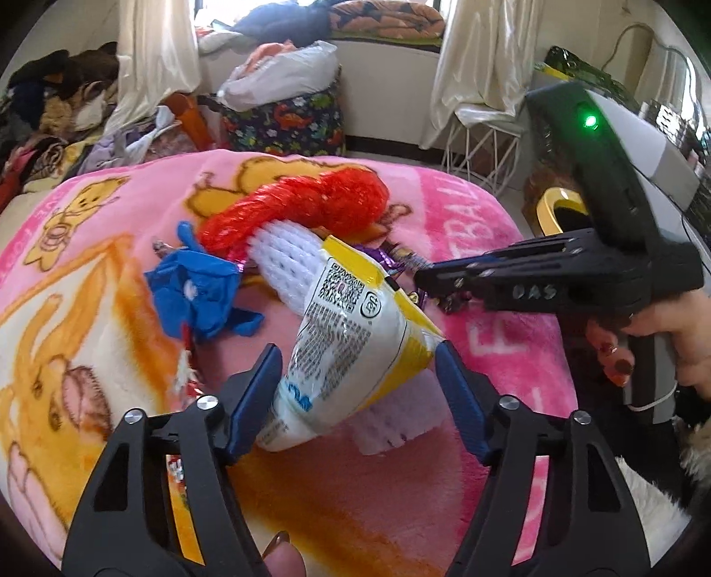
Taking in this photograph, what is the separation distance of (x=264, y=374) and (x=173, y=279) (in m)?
0.089

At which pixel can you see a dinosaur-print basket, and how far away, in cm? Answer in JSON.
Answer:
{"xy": [285, 120], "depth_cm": 86.3}

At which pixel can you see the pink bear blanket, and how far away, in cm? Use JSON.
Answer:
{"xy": [489, 355], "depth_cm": 15.9}

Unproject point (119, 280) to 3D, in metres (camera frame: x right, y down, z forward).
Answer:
(-0.178, -0.002, 0.149)

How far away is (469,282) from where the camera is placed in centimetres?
14.2

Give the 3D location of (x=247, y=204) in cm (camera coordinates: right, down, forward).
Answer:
(-6.9, -5.0, 16.0)

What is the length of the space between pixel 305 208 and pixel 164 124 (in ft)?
3.966

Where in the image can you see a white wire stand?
[480,147]

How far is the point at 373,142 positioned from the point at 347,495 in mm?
1531

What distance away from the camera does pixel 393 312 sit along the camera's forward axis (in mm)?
101

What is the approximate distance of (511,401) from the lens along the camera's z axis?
6.9 centimetres

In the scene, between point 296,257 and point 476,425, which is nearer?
point 476,425

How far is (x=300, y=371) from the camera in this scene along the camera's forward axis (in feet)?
0.320

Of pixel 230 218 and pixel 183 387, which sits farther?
pixel 230 218

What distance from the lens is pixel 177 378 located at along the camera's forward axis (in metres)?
0.113

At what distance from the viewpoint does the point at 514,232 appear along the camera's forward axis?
0.260 meters

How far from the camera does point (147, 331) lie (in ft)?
0.448

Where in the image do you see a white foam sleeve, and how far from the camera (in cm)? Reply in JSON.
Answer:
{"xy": [289, 253], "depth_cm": 14.8}

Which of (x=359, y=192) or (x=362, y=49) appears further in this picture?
(x=362, y=49)

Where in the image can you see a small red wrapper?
[178,471]

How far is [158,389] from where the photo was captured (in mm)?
116

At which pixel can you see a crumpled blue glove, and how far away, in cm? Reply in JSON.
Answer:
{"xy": [196, 284], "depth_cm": 13.1}

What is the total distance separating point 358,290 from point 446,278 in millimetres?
81
